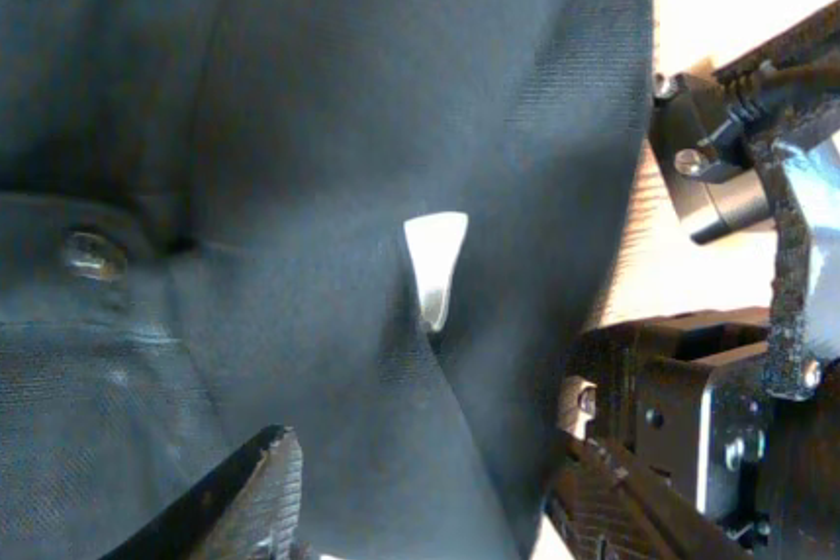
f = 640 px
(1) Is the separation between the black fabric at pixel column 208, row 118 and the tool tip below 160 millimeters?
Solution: yep
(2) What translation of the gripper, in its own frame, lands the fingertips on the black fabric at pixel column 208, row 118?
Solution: 62 millimeters to the left / 26 millimeters up / 96 millimeters forward
